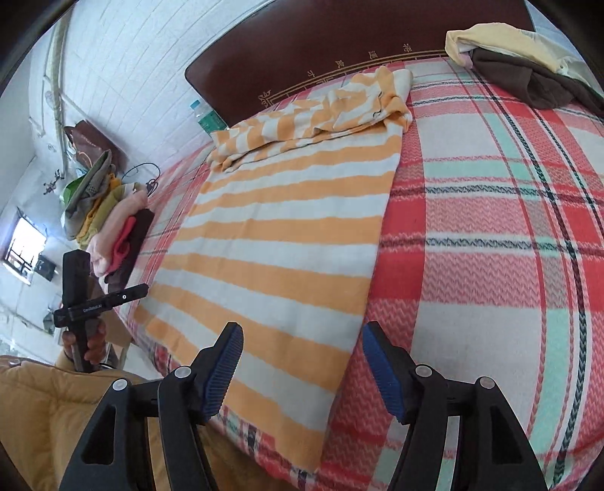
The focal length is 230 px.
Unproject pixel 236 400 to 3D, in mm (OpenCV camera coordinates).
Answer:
(-52, 105, 152)

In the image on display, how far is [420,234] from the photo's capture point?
0.476ft

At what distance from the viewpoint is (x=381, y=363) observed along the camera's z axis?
0.085 meters

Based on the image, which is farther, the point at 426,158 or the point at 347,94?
the point at 347,94

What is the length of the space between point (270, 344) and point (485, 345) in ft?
0.460

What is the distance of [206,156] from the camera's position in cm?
54.6

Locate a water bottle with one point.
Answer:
(206, 117)

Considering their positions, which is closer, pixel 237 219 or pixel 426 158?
pixel 426 158

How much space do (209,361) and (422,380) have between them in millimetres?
81

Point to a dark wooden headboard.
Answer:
[340, 49]

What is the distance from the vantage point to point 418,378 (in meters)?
0.068

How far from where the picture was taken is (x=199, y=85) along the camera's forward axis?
47.6 cm

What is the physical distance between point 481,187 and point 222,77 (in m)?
0.655

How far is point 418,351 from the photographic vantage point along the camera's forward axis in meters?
0.111

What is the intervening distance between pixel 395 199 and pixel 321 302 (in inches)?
4.00

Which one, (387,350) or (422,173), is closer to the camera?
(387,350)

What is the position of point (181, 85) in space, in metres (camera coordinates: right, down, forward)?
(-0.383, -0.562, 0.486)

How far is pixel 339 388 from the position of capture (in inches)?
4.80

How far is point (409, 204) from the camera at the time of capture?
0.162 m
